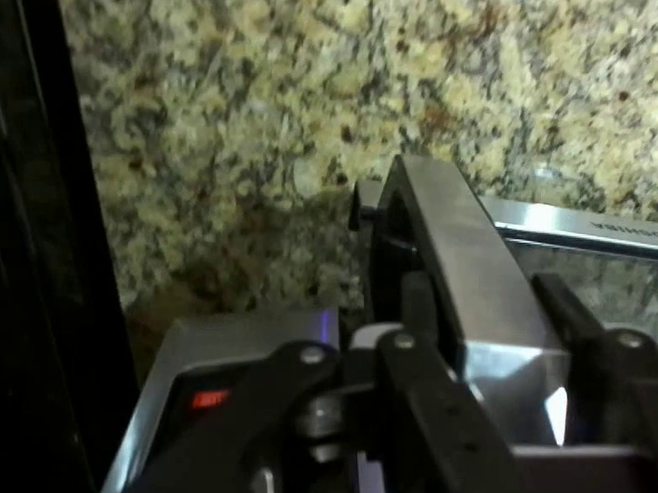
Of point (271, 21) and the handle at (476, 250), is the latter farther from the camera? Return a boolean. false
